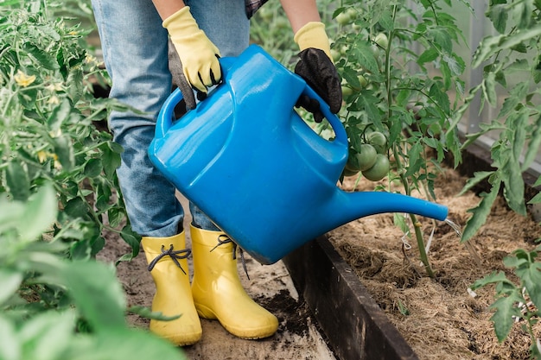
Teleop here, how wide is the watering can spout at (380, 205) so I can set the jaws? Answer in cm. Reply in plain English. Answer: Edge to edge, the watering can spout at (380, 205) spans 4.5cm.
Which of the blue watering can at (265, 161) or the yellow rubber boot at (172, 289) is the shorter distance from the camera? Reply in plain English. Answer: Of the blue watering can at (265, 161) and the yellow rubber boot at (172, 289), the one in front from the camera's view is the blue watering can.
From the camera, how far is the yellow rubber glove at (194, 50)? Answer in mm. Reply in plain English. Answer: In camera coordinates, the yellow rubber glove at (194, 50) has a depth of 2150mm.
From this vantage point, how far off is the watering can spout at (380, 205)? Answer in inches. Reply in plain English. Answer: The watering can spout at (380, 205) appears at a camera distance of 86.3in.
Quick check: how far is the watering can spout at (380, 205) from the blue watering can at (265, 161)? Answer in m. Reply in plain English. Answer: The distance of the watering can spout at (380, 205) from the blue watering can at (265, 161) is about 0.278m.
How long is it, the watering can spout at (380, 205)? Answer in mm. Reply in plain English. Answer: The length of the watering can spout at (380, 205) is about 242mm.
